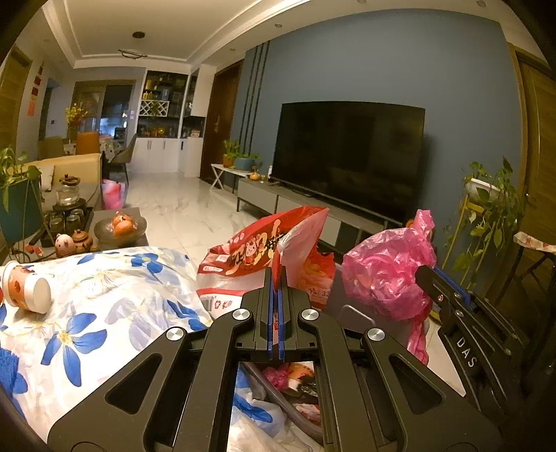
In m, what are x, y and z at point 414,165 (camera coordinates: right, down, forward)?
(0.909, -0.373, 1.138)

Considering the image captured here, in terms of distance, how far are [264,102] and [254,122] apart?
0.322 metres

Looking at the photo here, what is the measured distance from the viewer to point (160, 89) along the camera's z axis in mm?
3496

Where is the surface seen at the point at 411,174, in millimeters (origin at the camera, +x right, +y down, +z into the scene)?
(896, -315, 1165)

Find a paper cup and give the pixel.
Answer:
[27,288]

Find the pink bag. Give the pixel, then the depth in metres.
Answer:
(386,267), 0.150 metres

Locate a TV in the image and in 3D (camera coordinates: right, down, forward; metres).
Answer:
(347, 156), at (0.560, -0.514, 1.541)

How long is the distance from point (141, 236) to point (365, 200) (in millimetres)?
1428

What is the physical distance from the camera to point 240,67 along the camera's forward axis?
2829mm

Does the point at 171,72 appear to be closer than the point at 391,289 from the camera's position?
No

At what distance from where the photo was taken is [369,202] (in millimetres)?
1449

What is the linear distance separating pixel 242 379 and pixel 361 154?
5.238 ft

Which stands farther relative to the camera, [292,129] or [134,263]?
[292,129]

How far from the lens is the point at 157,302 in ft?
0.689

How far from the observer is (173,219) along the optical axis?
6.288ft

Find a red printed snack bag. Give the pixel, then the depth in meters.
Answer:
(263, 249), 0.150 meters

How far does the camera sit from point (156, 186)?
119.56 inches

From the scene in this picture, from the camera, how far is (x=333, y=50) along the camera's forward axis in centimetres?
155.9

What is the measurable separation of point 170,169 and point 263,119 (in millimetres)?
2847

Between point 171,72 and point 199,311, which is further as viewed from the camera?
point 171,72

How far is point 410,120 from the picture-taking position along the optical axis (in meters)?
1.093

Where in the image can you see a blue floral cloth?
[90, 313]
